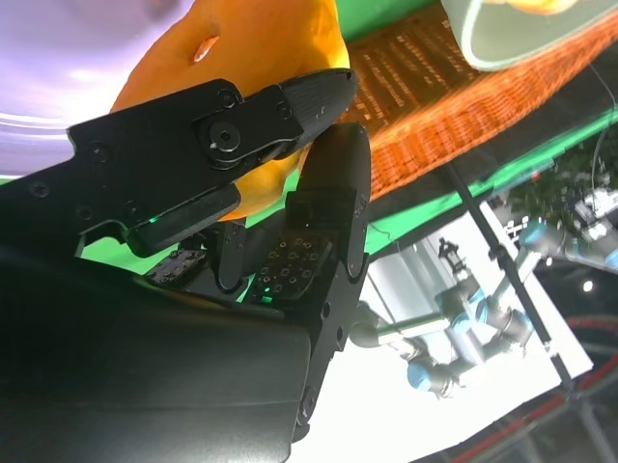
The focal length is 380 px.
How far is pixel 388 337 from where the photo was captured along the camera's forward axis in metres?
1.497

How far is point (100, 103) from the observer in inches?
7.30

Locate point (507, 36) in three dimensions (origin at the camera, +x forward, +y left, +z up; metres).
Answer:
(0.194, -0.101, 0.102)

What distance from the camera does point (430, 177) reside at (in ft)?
2.932

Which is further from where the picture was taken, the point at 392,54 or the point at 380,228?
the point at 380,228

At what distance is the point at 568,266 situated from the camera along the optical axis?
17.514 ft

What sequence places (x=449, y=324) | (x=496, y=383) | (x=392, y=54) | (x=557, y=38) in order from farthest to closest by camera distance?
1. (x=496, y=383)
2. (x=449, y=324)
3. (x=392, y=54)
4. (x=557, y=38)

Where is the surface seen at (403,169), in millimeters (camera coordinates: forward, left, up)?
(409, -97, 67)

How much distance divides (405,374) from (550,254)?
90.6cm

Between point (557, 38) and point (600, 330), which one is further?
point (600, 330)

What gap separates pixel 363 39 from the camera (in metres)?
0.273

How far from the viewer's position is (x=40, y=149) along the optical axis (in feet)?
0.634

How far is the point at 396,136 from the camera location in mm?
236

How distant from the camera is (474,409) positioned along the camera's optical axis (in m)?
1.812

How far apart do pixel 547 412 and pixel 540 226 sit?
313.8 centimetres

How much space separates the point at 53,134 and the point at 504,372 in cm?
207.0

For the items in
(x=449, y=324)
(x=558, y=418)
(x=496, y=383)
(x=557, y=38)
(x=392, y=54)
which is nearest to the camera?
(x=557, y=38)

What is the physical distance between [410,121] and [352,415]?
197.7 cm

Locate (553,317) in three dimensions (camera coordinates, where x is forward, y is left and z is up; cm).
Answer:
(178.7, -115.5, -42.1)

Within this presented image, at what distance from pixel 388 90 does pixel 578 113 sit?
872mm

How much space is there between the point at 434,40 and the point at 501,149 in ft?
2.355

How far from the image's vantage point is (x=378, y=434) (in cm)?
188.6

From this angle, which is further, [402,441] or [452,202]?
[402,441]
